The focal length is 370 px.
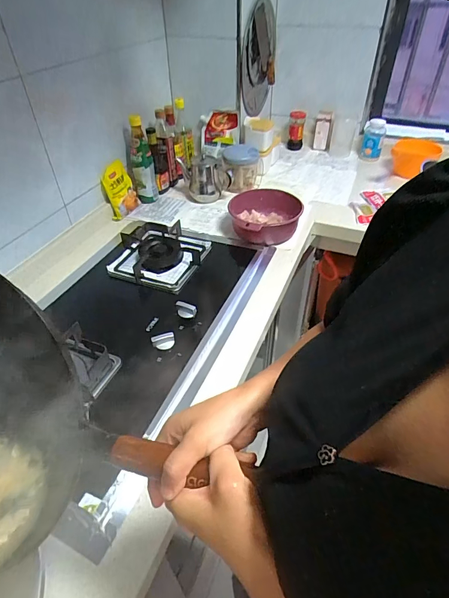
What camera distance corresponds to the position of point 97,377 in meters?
0.67

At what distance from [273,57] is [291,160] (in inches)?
15.13

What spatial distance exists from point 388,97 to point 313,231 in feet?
2.82

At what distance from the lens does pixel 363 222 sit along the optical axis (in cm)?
111.2

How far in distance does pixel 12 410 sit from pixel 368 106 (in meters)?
1.60

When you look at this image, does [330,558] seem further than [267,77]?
No

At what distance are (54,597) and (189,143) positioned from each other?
4.163ft

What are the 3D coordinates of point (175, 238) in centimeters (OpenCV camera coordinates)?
(-13.7, -16.6, 101.6)

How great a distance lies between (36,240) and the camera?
0.96 meters

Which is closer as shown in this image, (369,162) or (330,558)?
(330,558)

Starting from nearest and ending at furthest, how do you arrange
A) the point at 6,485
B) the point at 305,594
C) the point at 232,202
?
the point at 305,594
the point at 6,485
the point at 232,202

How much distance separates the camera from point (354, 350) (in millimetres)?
303

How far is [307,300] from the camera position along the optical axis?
1.44 meters

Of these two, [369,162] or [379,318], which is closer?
[379,318]

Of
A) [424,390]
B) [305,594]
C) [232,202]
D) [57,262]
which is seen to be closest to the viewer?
[424,390]

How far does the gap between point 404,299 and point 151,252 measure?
2.386 feet

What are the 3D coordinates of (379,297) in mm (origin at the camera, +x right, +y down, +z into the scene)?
(120, -1, 285)

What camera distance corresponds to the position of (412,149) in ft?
4.16

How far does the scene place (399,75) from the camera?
149.9cm

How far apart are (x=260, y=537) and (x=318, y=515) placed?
0.06m

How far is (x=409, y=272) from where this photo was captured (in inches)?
10.70

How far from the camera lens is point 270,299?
1019 mm

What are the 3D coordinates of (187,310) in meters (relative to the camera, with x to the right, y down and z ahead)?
(-0.081, 0.025, 0.788)
